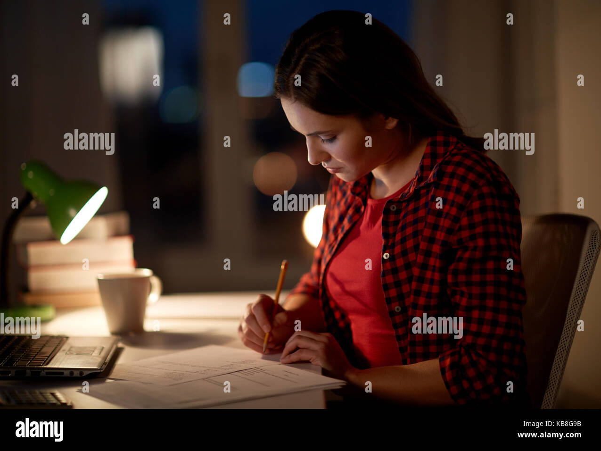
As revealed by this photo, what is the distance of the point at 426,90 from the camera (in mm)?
1042

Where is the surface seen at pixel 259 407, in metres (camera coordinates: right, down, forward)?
(-0.05, 0.24, 0.73)

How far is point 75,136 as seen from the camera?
203cm

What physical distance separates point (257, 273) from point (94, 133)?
0.83 m

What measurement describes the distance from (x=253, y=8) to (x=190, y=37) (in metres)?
0.30

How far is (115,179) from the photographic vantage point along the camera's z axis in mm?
2070

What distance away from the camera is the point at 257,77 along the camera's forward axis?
2.27m

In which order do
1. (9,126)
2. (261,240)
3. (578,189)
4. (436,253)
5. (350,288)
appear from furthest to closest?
(261,240) > (9,126) > (578,189) > (350,288) > (436,253)

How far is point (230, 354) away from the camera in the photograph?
101cm

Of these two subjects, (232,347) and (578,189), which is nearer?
(232,347)

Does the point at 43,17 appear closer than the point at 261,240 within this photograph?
Yes

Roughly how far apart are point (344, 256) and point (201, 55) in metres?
1.35

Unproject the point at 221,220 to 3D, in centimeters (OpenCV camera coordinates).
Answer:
(-33, -2, 224)

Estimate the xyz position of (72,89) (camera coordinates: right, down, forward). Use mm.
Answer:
(-850, -508, 2020)

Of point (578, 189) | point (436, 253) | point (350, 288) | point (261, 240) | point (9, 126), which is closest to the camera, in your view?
point (436, 253)

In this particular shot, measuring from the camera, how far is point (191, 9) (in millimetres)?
2221

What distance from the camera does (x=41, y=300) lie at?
151 cm

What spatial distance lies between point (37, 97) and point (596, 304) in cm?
194

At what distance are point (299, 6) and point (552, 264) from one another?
185cm

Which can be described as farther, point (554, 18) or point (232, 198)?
point (232, 198)

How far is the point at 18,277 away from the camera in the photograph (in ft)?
6.38

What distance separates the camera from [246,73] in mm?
2230

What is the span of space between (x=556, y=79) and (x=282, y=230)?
1.29 m
